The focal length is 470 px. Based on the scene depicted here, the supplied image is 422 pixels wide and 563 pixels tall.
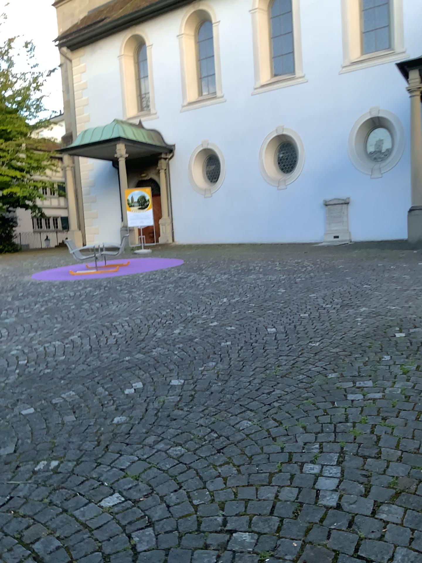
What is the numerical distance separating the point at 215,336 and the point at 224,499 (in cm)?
271

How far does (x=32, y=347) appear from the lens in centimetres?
480

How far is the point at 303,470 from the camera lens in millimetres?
2127

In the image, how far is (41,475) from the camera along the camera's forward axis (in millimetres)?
2359

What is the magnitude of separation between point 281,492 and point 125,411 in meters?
1.37

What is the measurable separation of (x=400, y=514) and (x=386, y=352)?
1958mm

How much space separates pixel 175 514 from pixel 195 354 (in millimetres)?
2254

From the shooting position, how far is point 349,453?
2230 millimetres

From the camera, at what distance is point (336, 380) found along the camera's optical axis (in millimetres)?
3168

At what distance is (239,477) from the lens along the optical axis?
214cm

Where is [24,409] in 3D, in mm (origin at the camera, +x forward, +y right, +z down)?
(3234, -1287, 925)

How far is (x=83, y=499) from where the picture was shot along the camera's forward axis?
6.96 feet

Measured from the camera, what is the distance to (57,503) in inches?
83.0

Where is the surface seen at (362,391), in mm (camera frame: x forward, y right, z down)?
(2920, 954, 726)

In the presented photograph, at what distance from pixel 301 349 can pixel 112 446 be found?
1.92 m

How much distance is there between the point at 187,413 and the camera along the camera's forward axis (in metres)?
2.93

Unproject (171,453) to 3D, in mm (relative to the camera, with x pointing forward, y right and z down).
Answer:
(2443, -202, 929)
